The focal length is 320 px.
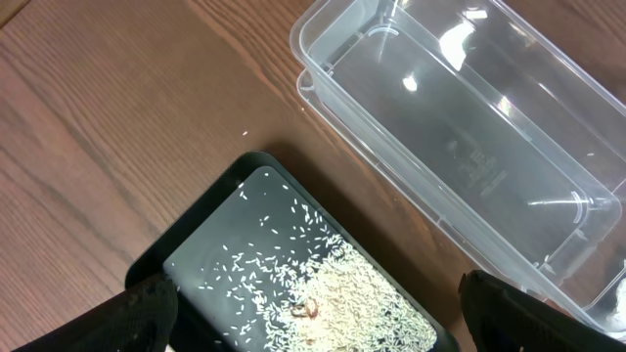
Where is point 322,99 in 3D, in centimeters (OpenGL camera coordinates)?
(0.7, 7.8, -32.1)

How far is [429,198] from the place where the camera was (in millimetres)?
305

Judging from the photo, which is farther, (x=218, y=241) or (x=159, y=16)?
(x=159, y=16)

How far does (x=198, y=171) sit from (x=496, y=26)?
0.351 meters

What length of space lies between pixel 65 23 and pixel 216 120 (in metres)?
0.213

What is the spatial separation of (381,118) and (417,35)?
0.321 feet

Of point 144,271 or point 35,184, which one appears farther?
point 35,184

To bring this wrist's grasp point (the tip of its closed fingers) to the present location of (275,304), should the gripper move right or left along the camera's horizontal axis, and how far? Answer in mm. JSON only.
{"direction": "left", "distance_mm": 39}

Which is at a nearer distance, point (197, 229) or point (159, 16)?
point (197, 229)

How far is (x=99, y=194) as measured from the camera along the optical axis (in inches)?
13.36

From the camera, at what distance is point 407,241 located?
0.320 metres

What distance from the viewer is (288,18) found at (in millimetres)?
346

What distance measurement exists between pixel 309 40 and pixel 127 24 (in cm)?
24.2

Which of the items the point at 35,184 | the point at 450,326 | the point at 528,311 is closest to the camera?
the point at 528,311

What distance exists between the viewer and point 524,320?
68 mm

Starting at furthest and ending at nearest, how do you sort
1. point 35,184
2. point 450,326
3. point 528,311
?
point 35,184, point 450,326, point 528,311

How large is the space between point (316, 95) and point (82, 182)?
0.885 feet

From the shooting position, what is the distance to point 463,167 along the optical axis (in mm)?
323

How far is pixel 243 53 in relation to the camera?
345 millimetres

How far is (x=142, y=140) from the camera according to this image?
13.46 inches

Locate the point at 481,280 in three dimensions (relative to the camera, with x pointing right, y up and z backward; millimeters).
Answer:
(45, -28, -86)

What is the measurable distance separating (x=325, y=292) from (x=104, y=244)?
23.9 cm

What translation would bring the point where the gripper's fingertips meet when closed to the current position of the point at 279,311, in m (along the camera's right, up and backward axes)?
(-0.035, -0.101, -0.221)

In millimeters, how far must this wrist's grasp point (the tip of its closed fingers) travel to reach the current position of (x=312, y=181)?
236

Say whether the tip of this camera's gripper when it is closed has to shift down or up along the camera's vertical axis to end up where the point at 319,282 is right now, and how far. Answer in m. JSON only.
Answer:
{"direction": "down", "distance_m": 0.071}

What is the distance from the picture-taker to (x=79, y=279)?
0.333m

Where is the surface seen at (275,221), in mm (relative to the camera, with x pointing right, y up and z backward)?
(-40, -45, -323)
